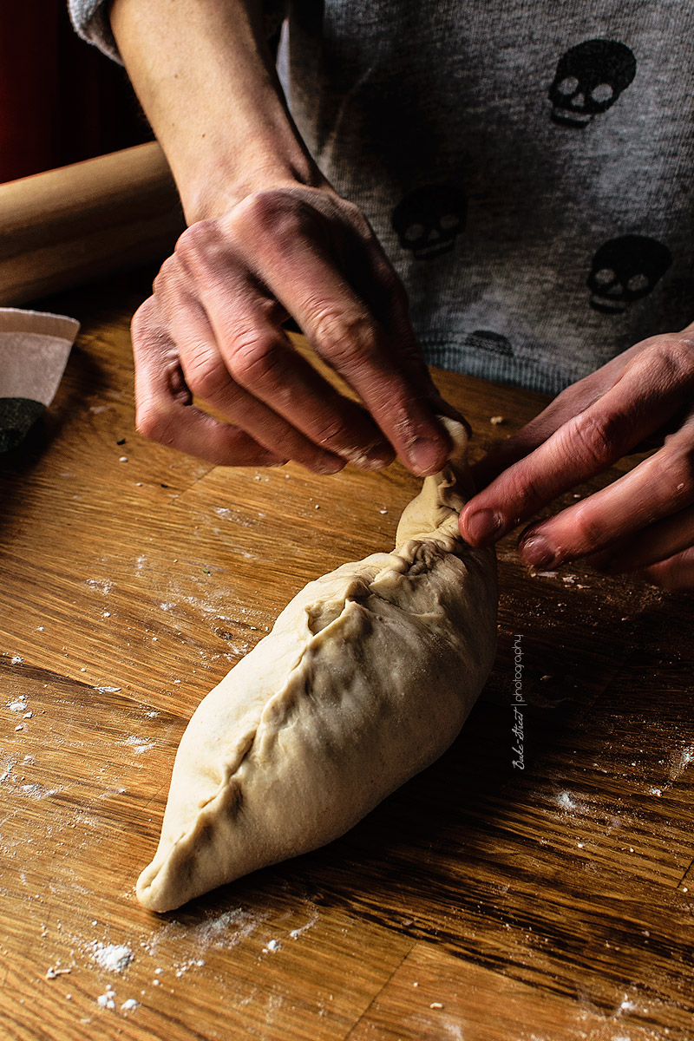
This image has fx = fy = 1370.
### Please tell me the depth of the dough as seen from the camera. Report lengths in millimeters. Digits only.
438

